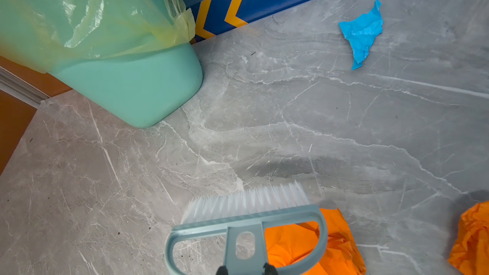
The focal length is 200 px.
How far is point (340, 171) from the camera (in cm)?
23.3
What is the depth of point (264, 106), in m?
0.312
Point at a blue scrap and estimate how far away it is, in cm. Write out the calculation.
Location: (361, 30)
Edge pixels: (347, 39), (382, 29)
Span in the image = sqrt((382 - 347)^2 + (39 - 29)^2) = 36 px
Actual span ≈ 5.2 cm
Depth = focal length * actual span / span in the image = 200 * 5.2 / 36 = 28.9 cm
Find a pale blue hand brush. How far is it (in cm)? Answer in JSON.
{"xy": [234, 218], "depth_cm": 11.9}
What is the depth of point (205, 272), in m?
0.243
